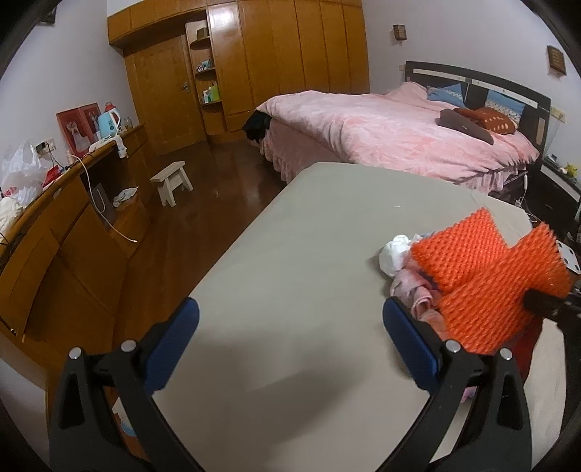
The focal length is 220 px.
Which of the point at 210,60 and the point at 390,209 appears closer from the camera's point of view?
the point at 390,209

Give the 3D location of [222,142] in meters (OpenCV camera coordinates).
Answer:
(-0.973, -1.358, 2.834)

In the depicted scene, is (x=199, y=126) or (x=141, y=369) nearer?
(x=141, y=369)

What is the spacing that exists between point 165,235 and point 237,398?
134.2 centimetres

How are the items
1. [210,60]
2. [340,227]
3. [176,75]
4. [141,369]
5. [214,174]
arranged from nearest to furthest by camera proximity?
[141,369] < [340,227] < [214,174] < [210,60] < [176,75]

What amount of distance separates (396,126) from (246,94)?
2.558m

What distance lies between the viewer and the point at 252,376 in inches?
7.32

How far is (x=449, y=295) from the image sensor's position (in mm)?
163

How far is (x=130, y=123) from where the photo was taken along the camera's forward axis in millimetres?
1414

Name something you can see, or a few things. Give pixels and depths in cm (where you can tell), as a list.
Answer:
- small stool [173, 182]: 155.9 cm
- held net [483, 312]
- pink cover [381, 131]: 63.6 cm
- white tissue [394, 251]: 23.8 cm
- wooden sideboard [73, 225]

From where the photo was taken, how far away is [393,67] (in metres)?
2.247

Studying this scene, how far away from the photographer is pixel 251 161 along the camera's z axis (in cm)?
206.0

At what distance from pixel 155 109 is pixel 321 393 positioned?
379.8cm

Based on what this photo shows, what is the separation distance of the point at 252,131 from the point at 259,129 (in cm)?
10.6

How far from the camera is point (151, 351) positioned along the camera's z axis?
0.206 feet

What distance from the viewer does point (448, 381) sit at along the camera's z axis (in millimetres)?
46

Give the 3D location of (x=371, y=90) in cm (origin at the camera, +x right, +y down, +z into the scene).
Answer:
(131.3, -243.9, 290.9)

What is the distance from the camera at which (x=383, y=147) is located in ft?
1.943
